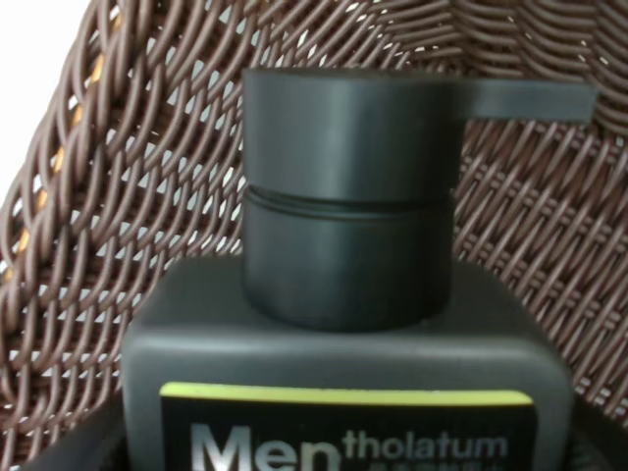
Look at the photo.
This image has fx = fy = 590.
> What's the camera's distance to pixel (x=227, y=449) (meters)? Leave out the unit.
0.080
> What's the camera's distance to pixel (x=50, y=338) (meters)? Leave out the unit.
0.176
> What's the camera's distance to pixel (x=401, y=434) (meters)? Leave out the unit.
0.078
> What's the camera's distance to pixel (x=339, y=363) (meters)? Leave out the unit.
0.077
